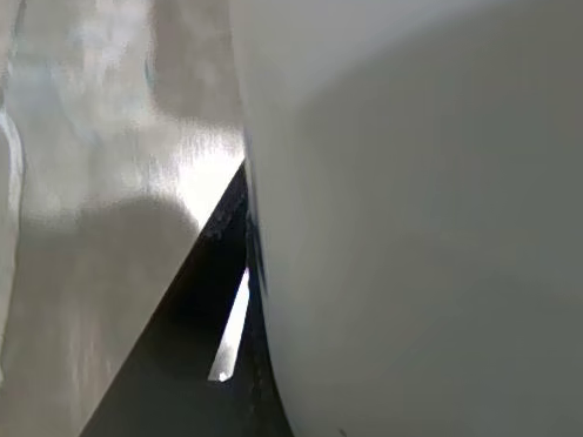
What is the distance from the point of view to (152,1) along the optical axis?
387 mm

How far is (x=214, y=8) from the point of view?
15.23 inches

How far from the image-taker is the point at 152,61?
38.0 centimetres

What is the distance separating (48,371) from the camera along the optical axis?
34.8 centimetres

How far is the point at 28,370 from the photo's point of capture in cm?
34.8

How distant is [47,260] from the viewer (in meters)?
0.36

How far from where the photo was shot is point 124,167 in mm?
368

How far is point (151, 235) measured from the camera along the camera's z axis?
36.1 cm

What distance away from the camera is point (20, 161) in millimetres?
368
